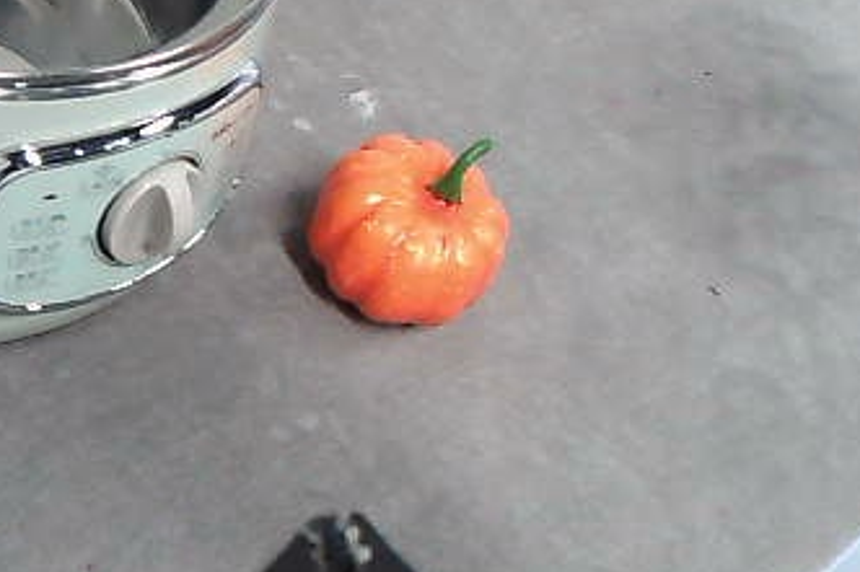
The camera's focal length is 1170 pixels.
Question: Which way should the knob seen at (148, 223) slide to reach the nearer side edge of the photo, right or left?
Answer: left

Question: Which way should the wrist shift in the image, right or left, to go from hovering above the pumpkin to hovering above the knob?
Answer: left

